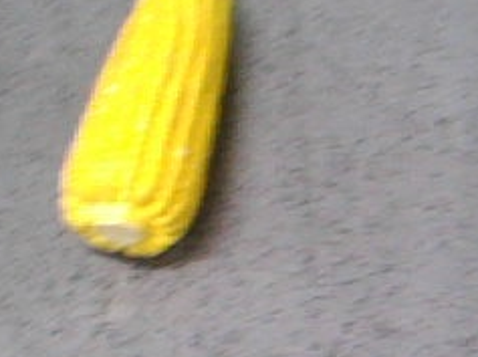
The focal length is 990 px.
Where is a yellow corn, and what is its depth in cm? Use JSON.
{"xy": [132, 180], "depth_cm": 35.6}
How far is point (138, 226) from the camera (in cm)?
35.8
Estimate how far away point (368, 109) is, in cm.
44.4
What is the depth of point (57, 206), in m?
0.402
